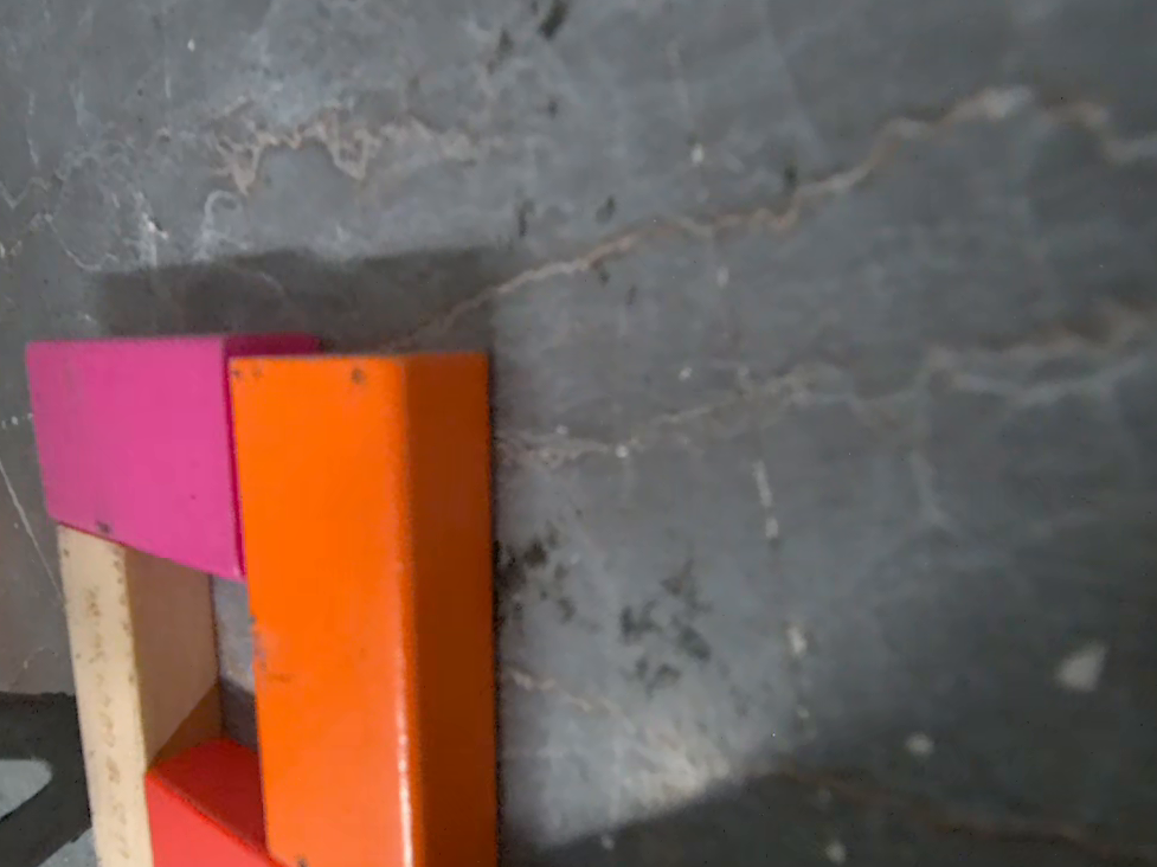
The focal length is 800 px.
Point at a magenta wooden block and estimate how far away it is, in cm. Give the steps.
Location: (128, 399)
Edge pixels: (172, 338), (179, 562)
Apparent size = √((179 − 172)² + (562 − 338)²) = 224 px
Physical size ≈ 2.8 cm
Depth = focal length × physical size / apparent size = 800 × 2.8 / 224 = 10.0 cm
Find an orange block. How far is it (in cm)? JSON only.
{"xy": [357, 434], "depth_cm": 8.2}
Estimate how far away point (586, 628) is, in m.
0.086
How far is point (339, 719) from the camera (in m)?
0.091
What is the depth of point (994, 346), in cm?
5.8
